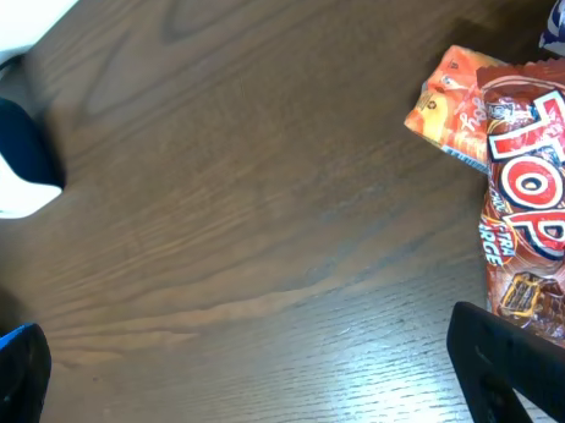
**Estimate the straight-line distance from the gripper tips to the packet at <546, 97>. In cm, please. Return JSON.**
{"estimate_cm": 18.5}

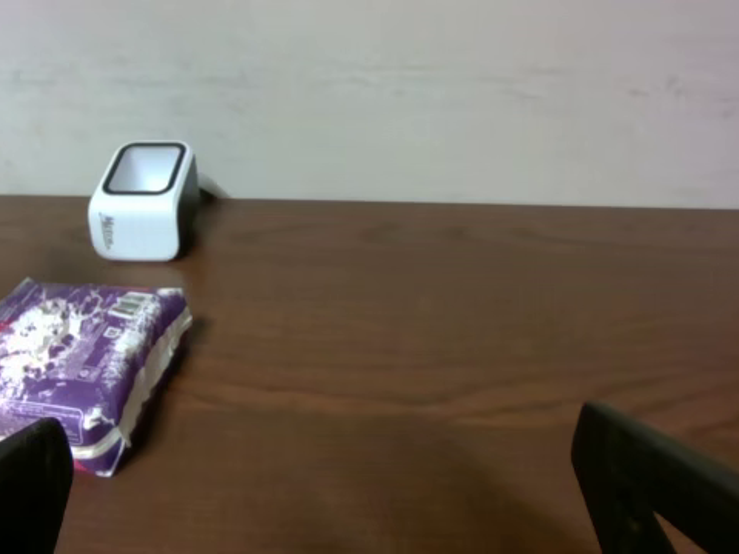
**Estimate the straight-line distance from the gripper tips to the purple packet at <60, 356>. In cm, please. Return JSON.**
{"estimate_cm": 23.5}

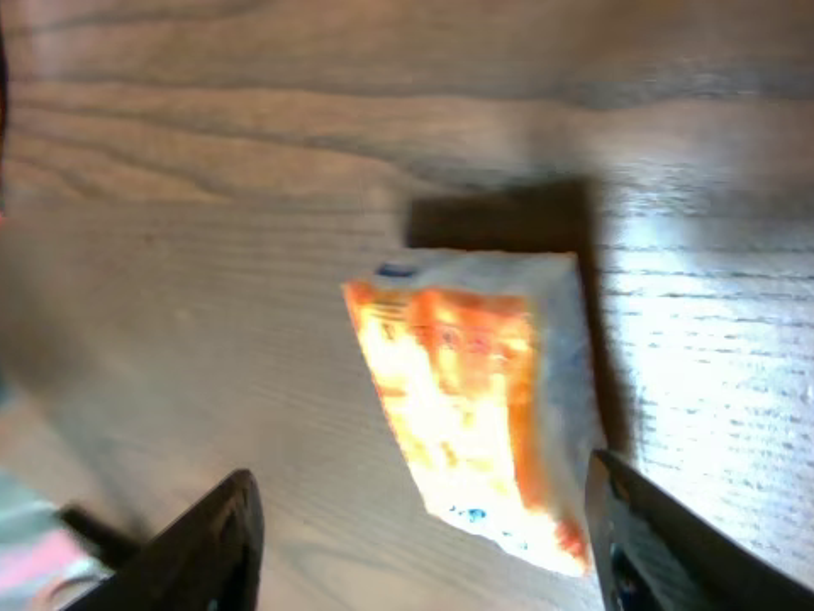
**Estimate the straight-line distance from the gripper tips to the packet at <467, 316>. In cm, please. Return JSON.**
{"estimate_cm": 3.9}

